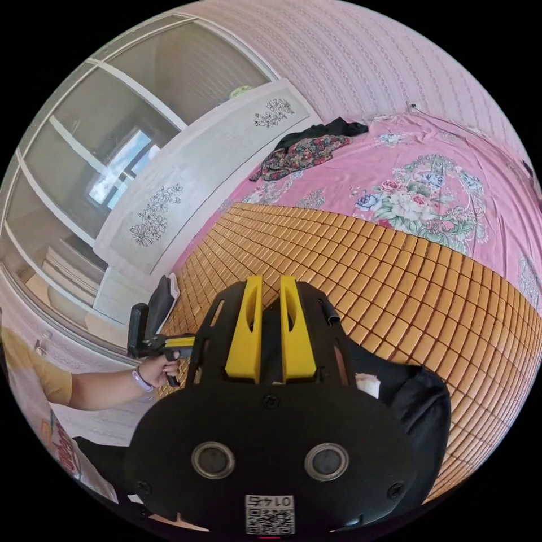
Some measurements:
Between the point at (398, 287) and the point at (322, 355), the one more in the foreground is the point at (322, 355).
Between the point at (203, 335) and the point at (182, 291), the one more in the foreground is the point at (203, 335).
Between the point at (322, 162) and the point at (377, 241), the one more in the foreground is the point at (377, 241).
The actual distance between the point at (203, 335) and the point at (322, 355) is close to 6 cm.
